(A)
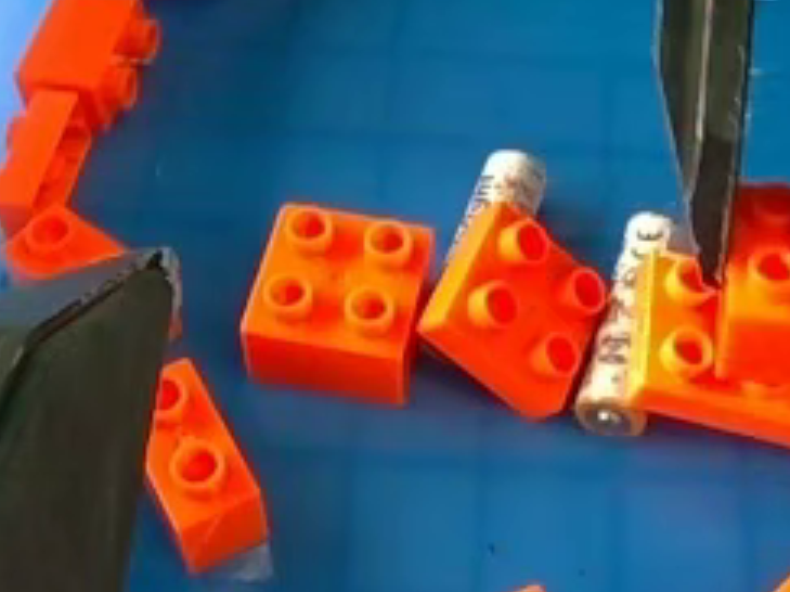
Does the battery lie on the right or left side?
right

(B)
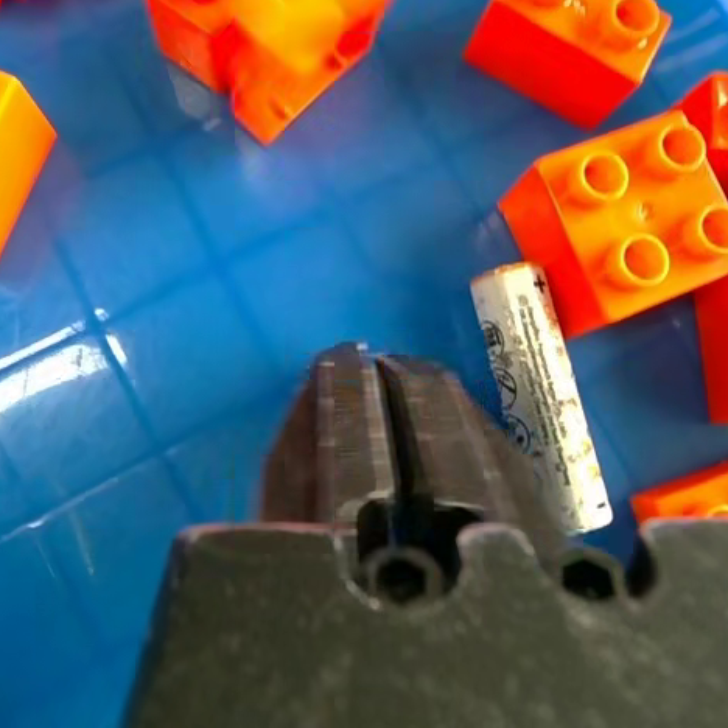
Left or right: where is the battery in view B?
right

